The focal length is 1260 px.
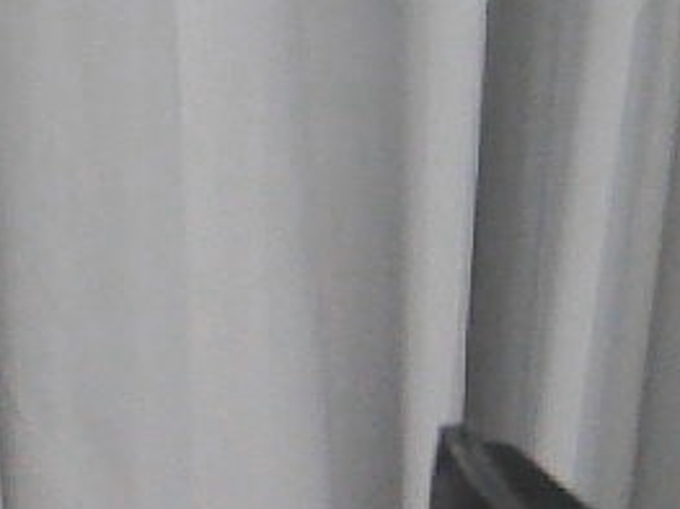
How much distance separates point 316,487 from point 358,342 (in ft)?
0.263

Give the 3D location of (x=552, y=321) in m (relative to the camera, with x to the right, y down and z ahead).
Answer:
(0.109, 0.035, 0.676)

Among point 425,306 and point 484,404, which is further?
point 484,404

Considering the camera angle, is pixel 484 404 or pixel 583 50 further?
pixel 484 404

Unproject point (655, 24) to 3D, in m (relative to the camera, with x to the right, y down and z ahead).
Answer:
(0.155, -0.114, 0.649)

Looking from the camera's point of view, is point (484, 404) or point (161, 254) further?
point (484, 404)

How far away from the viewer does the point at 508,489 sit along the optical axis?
0.108 m

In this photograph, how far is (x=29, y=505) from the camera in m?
0.676

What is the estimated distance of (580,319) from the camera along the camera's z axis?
669 millimetres

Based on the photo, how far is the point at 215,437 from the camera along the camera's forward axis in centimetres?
66.2

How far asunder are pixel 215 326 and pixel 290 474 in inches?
3.55

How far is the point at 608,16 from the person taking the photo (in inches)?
24.93

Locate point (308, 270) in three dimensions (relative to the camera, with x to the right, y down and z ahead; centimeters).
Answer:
(-1.6, 0.8, 63.9)

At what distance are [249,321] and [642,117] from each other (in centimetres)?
22.4

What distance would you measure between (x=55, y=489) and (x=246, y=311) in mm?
148

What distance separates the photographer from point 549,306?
67.8cm

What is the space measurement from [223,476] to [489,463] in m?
0.568

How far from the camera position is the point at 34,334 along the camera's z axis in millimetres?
652

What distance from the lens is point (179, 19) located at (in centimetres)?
58.5

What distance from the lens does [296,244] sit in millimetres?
628

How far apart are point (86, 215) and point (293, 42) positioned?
14.0 centimetres
